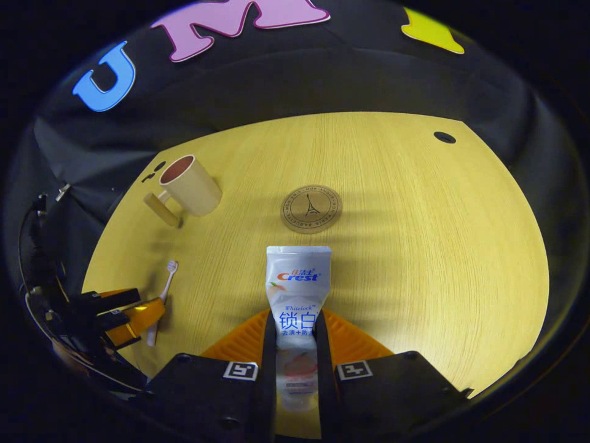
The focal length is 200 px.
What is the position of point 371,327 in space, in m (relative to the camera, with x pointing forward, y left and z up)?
(0.183, -0.087, -0.136)

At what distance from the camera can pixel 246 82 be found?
0.357 meters

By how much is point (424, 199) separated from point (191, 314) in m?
0.410

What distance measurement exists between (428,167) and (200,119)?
0.616 meters

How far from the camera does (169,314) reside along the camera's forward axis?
24.3cm

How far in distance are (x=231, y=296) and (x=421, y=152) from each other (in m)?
0.445

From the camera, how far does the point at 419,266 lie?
209 mm

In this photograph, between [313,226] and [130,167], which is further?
[130,167]

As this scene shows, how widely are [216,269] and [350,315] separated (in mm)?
207

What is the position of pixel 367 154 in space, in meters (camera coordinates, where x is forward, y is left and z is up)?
(0.349, -0.142, 0.148)

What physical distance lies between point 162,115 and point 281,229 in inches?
22.69

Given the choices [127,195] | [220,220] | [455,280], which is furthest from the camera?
[127,195]

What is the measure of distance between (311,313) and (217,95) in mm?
569

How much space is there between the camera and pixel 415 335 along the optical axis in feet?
0.521

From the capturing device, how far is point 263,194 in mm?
352

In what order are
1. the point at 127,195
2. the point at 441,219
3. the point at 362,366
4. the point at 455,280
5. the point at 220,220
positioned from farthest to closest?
the point at 127,195, the point at 220,220, the point at 441,219, the point at 455,280, the point at 362,366

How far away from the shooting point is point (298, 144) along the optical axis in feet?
1.386

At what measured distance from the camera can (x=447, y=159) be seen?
292 mm

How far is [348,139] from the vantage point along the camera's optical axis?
39.0 cm

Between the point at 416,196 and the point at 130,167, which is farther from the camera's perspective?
the point at 130,167

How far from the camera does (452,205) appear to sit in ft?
0.784

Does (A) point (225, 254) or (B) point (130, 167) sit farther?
(B) point (130, 167)

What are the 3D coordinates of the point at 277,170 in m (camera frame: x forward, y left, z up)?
(0.384, 0.035, 0.115)
